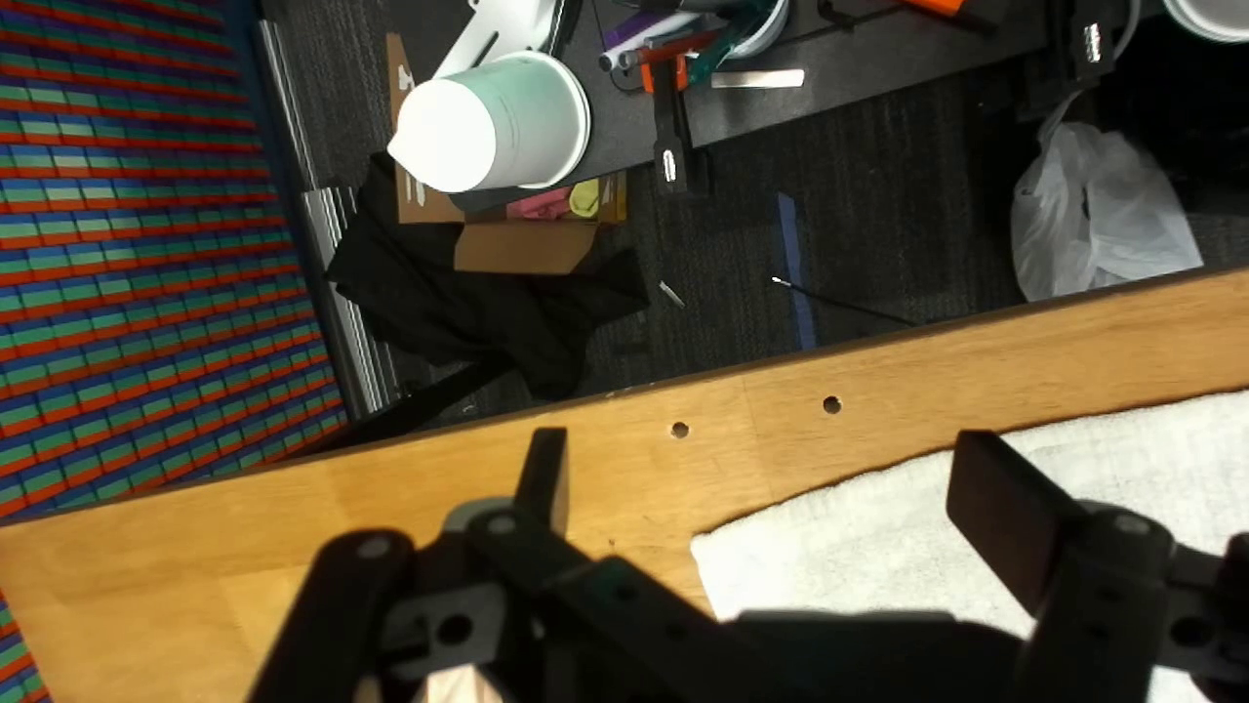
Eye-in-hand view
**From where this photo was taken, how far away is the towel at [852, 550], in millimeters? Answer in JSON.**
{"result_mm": 378}

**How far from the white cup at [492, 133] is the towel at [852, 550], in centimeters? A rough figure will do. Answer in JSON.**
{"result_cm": 30}

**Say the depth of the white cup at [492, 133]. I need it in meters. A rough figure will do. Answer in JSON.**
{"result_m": 0.39}

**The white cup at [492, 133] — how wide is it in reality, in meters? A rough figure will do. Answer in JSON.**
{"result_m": 0.07}

